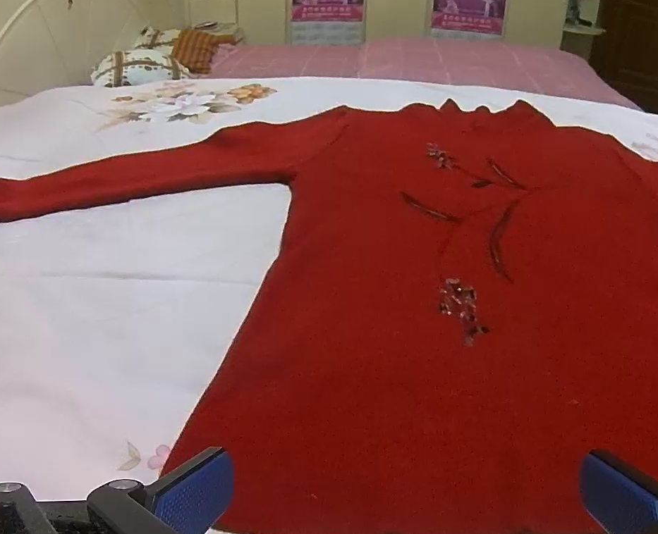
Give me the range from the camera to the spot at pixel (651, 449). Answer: 0.226 m.
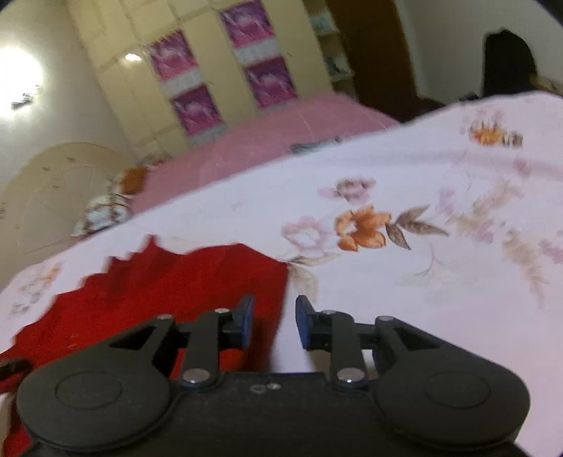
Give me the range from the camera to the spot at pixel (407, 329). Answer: 0.080 m.
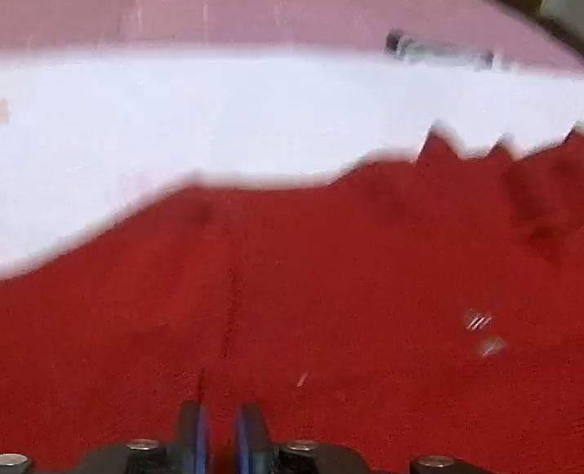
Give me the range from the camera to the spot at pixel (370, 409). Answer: 0.187 m.
